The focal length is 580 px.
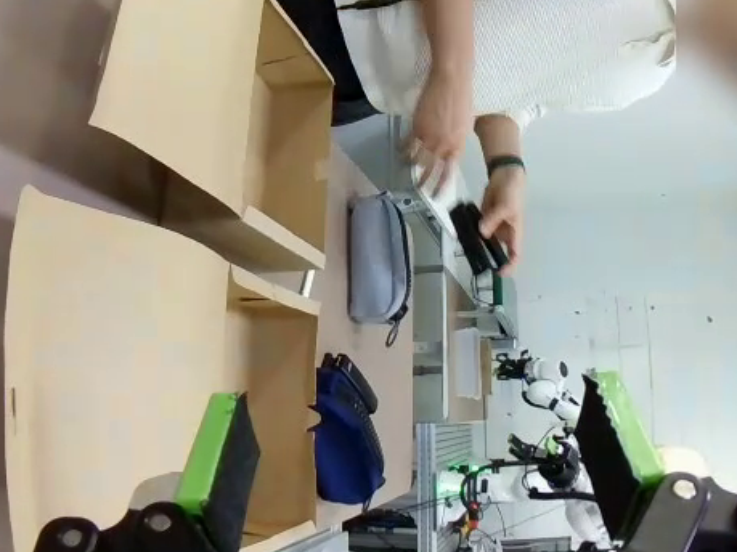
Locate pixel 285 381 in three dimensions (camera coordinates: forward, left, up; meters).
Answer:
(0.601, 0.088, -0.111)

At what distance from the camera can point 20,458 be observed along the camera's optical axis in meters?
0.24

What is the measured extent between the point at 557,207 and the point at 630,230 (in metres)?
0.55

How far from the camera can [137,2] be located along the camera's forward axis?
1.038ft

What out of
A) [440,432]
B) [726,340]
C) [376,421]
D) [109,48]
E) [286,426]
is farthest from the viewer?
[726,340]

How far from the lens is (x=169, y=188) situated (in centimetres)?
50.3

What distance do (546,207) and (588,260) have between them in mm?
494

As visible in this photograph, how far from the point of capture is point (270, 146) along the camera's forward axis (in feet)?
2.27

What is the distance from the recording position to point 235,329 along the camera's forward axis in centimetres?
59.7

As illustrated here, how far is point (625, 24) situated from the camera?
746 millimetres

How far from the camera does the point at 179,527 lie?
0.10 m

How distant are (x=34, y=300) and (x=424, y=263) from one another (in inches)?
78.59

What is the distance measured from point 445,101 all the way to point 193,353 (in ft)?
1.55

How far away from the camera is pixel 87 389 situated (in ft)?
0.98

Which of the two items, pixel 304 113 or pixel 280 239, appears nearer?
pixel 280 239

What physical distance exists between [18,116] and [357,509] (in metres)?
0.78

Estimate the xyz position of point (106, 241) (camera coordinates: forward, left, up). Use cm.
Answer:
(32.0, 15.5, 1.9)

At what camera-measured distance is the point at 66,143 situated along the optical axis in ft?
1.27

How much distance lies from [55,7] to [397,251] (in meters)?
0.69

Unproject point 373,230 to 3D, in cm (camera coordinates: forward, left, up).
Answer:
(95.6, -0.8, 7.5)

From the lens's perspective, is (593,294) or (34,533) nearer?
(34,533)

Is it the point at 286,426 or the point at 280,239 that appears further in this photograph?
the point at 286,426

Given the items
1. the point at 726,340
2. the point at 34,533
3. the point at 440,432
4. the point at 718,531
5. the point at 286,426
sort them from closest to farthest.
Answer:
the point at 718,531, the point at 34,533, the point at 286,426, the point at 440,432, the point at 726,340
